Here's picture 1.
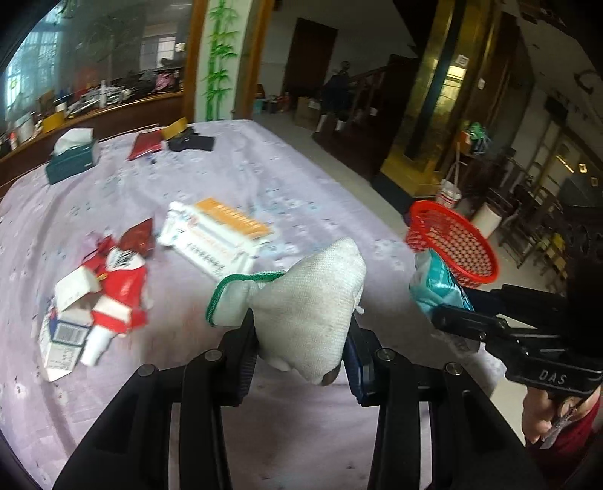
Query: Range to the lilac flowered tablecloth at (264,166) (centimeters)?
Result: The camera is 43.2cm from the lilac flowered tablecloth at (264,166).
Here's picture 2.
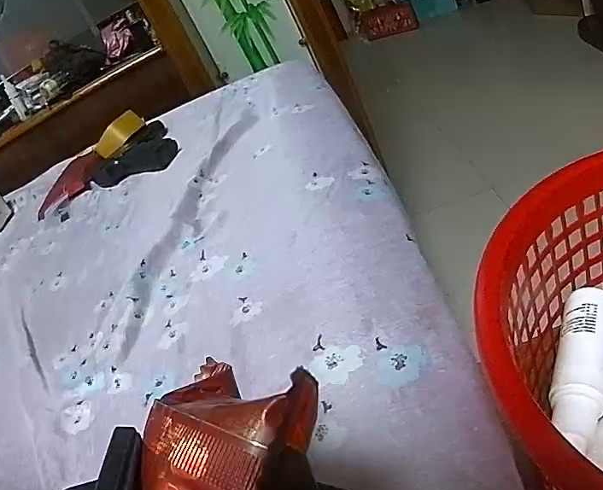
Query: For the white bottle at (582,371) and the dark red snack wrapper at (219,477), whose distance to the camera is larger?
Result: The white bottle is further.
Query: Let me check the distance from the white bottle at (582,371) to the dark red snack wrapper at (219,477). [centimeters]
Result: About 18.6cm apart.
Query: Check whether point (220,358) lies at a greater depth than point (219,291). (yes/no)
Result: no
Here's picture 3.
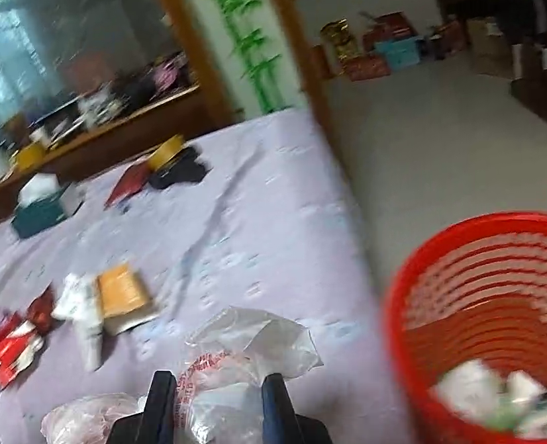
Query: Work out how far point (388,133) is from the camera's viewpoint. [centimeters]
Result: Around 259.4cm.
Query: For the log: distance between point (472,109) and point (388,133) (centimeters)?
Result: Roughly 68.2cm in a straight line.
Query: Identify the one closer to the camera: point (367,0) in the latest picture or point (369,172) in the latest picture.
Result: It looks like point (369,172) in the latest picture is nearer.
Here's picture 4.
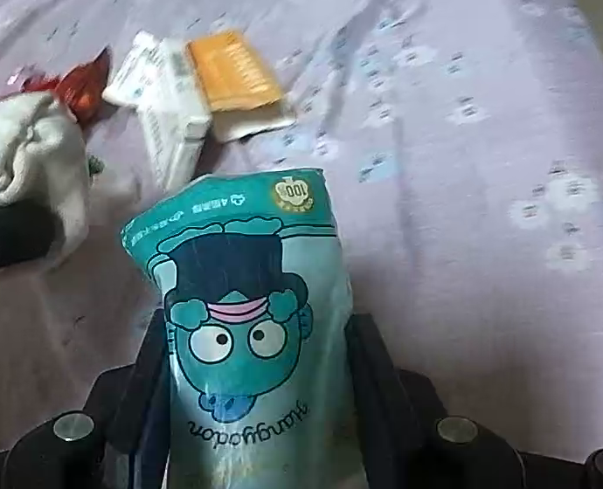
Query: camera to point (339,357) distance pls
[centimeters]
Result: Approximately 11.1cm.
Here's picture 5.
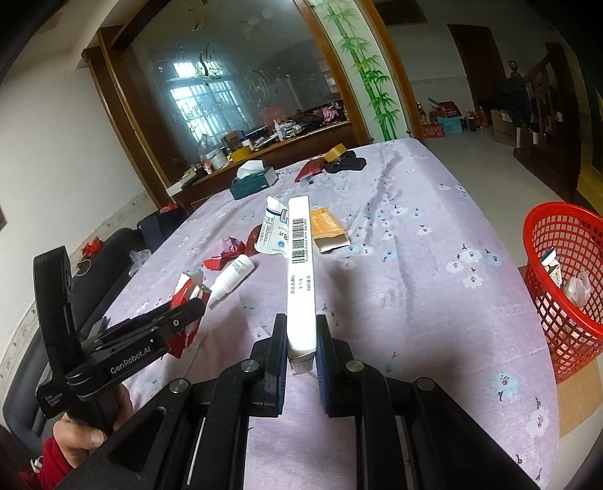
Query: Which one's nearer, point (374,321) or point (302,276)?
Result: Point (302,276), I think.
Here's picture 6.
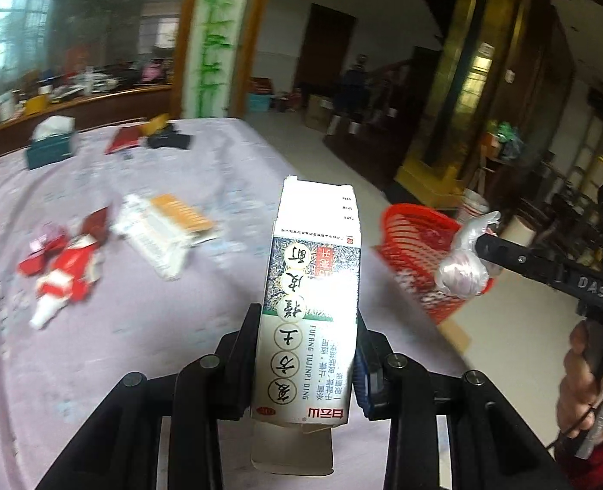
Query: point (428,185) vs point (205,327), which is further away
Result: Point (428,185) is more distant.
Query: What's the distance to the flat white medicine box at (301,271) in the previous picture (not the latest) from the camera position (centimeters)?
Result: 12.9cm, roughly.
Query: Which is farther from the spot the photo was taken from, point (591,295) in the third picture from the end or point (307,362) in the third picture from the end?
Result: Point (591,295) in the third picture from the end is the farther one.
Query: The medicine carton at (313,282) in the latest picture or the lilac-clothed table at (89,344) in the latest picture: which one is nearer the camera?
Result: Should be the medicine carton.
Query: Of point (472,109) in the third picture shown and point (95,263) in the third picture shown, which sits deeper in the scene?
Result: I think point (472,109) in the third picture shown.
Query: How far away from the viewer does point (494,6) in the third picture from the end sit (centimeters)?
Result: Its depth is about 34.6cm.
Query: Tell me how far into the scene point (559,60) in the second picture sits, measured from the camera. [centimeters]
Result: 239.6cm.
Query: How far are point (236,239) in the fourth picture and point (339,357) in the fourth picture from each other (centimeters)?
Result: Approximately 3.3cm.
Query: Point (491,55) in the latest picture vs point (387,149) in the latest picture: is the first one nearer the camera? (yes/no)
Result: yes
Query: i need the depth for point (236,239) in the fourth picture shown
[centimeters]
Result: Maybe 11.4cm.
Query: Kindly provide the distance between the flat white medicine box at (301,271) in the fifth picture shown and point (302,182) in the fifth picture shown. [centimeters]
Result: Estimated: 53.7cm.
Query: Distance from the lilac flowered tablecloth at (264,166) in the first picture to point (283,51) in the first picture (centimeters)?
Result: Estimated: 461.7cm.
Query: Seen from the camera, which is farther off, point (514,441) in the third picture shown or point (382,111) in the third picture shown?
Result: Point (382,111) in the third picture shown is further.
